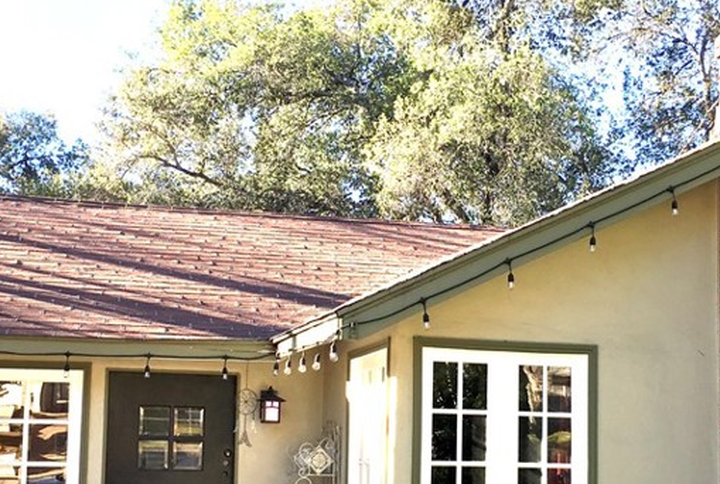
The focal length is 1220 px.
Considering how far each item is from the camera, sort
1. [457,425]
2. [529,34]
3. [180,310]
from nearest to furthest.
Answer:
1. [457,425]
2. [180,310]
3. [529,34]

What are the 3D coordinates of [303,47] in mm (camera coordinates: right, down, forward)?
(-1201, -4174, 26543)

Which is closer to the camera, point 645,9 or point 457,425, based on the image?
point 457,425

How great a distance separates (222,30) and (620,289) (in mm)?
21616

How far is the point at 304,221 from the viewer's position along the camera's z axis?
12.0m

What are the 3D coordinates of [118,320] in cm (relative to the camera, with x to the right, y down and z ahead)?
(-164, 54, 840)

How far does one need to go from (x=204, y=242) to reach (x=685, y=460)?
4854 mm

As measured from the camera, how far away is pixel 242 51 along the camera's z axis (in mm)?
26825

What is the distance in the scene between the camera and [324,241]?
11.4m

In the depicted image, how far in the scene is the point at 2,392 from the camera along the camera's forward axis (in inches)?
347

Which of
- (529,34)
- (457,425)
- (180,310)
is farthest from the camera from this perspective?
(529,34)

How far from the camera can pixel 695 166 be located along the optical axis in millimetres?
7585

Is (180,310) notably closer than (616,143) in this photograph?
Yes

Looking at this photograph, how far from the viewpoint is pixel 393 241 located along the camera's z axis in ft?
38.4

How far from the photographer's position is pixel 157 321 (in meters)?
8.49

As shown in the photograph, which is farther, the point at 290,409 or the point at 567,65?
the point at 567,65

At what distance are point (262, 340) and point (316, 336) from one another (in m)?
1.07

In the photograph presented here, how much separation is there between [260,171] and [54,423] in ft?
57.6

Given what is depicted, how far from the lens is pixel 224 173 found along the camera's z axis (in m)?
26.9

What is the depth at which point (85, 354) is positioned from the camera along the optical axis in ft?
26.4

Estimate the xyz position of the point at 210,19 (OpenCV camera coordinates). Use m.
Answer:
(-3.45, -5.15, 28.77)

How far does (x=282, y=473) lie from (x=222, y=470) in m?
0.48

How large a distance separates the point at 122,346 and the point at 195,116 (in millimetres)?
19576
